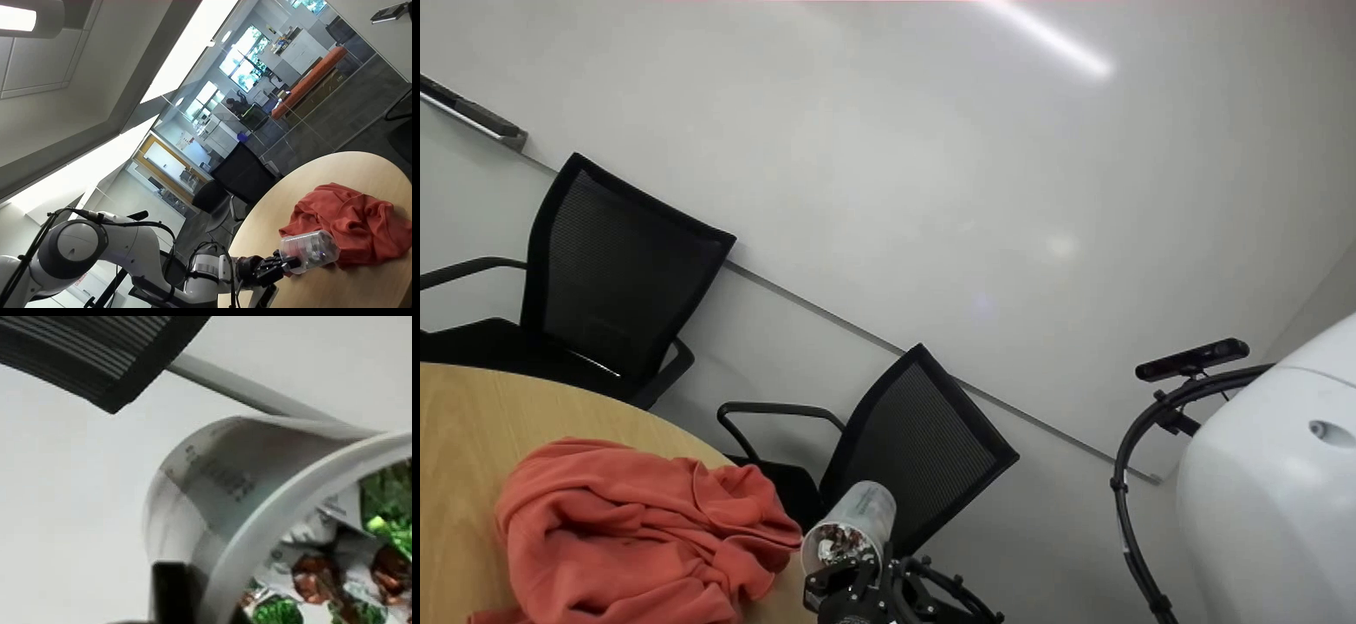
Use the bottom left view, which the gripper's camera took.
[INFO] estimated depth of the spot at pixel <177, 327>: 83.4 centimeters
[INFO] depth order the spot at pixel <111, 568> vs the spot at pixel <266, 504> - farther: the spot at pixel <111, 568>
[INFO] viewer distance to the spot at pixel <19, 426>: 103.3 centimeters
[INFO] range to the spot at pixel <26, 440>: 103.8 centimeters
